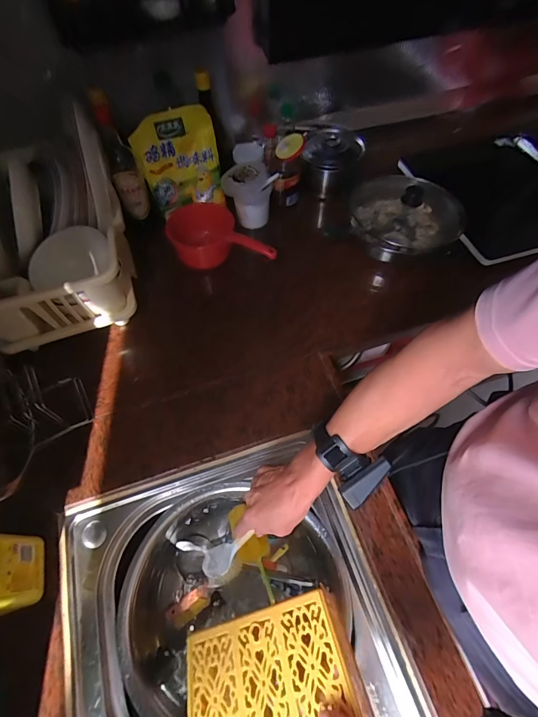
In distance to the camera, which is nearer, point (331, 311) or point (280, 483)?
point (280, 483)

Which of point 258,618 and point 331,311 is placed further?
point 331,311

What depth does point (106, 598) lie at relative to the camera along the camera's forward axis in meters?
0.508

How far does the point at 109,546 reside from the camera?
21.05 inches

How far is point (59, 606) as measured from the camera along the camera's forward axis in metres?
0.488

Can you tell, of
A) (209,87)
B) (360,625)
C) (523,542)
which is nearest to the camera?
(523,542)

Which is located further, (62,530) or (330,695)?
(62,530)

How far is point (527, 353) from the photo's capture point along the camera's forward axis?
28.2 centimetres

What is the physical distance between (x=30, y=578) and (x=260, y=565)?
0.318 metres

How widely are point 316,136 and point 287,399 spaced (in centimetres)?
73.3

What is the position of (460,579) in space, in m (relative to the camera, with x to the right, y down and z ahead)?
(0.179, 0.207, 0.330)

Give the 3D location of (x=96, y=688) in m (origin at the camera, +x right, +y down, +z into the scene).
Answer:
(-0.219, 0.421, 0.450)

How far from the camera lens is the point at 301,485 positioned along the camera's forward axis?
43.8 centimetres

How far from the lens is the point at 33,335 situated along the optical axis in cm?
64.1

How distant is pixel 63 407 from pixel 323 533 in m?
0.477

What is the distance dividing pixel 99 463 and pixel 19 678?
27.0 cm

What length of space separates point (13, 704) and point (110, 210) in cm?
75.1

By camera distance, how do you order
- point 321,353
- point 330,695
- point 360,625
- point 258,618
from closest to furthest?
1. point 330,695
2. point 258,618
3. point 360,625
4. point 321,353

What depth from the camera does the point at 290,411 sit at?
0.611 m

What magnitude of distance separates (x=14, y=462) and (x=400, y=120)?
1.174 meters

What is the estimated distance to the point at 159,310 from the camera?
736 mm

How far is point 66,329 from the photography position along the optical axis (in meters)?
0.657

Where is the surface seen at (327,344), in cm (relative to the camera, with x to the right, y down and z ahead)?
(11.3, -2.8, 67.9)
